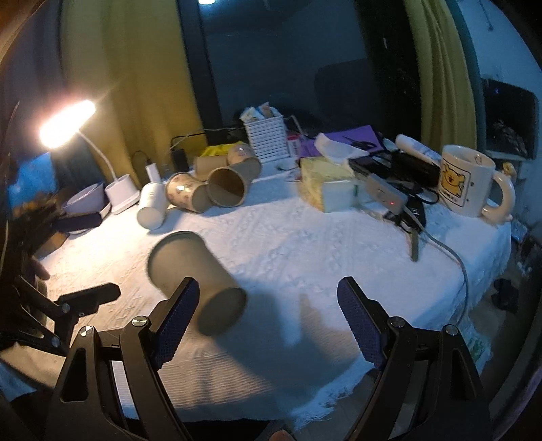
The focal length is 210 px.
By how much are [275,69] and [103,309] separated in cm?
82.0

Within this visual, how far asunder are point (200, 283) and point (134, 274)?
177mm

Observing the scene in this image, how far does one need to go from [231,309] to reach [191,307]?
2.64 inches

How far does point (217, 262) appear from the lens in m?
0.174

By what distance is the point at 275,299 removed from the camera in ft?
0.605

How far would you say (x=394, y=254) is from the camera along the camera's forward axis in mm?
191

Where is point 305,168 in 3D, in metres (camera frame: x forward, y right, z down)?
(0.333, 0.059, -0.088)

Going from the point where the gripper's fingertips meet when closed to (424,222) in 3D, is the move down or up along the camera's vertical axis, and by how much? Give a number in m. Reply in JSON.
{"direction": "up", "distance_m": 0.036}

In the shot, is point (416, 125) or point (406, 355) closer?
point (406, 355)

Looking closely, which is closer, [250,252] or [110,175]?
[250,252]

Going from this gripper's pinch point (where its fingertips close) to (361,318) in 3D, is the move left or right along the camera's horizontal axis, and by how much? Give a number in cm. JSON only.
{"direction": "right", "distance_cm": 4.1}

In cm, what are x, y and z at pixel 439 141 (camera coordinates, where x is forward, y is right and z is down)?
(62.8, 73.9, -34.8)

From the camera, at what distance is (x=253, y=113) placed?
1.633 ft

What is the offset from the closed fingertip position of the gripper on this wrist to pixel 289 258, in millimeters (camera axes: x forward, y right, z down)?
(98, 21, 3)

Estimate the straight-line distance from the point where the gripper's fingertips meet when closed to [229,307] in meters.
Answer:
0.054

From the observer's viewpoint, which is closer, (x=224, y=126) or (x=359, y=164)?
(x=359, y=164)

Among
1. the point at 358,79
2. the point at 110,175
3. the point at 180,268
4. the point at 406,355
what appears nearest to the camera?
the point at 406,355

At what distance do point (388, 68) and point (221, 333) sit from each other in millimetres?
1090

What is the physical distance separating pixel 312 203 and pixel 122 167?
547 millimetres

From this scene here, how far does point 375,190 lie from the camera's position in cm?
22.7

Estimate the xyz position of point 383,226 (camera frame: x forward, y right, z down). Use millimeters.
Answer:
(232, 142, 5)

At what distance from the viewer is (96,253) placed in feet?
1.029

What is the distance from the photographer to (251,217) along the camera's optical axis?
1.030ft

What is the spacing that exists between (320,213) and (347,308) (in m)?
0.196

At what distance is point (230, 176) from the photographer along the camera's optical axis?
1.172 ft

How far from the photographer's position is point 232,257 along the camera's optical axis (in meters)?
0.247

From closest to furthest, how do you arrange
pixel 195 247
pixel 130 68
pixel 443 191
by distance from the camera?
pixel 195 247 < pixel 443 191 < pixel 130 68
